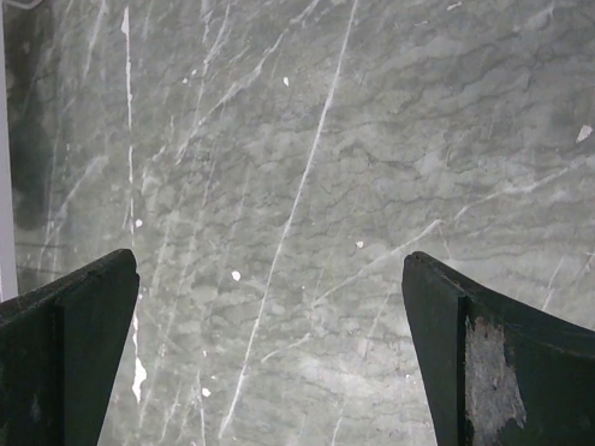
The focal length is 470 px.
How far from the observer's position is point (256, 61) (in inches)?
11.69

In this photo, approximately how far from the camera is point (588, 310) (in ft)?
0.657

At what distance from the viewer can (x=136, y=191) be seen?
1.245ft

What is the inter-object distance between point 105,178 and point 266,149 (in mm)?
184

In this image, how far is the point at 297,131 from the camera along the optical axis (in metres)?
0.282

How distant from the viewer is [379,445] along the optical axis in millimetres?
264

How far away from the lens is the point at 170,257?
1.182 feet

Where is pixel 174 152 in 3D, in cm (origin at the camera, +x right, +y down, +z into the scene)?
(-9.2, -5.3, 34.9)

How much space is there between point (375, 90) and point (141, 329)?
27.0cm

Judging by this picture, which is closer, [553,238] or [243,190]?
[553,238]

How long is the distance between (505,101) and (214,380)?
0.259m

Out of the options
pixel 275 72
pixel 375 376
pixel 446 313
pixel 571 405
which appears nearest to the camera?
pixel 571 405

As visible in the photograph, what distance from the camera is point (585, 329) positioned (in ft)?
0.282

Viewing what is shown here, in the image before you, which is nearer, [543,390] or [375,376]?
[543,390]

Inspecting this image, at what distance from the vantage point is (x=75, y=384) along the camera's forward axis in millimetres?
102

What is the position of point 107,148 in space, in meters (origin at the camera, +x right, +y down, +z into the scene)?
(-0.164, -0.064, 0.401)

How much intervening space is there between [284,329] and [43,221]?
1.035 ft

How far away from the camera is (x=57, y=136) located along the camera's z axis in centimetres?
45.0

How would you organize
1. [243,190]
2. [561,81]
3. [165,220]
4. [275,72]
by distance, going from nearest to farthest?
[561,81] → [275,72] → [243,190] → [165,220]

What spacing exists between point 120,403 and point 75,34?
1.099ft

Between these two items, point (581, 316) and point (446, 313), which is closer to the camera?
point (446, 313)

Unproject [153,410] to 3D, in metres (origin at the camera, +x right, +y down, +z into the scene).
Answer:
(-0.117, 0.152, 0.385)

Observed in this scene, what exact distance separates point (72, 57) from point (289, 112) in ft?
0.860
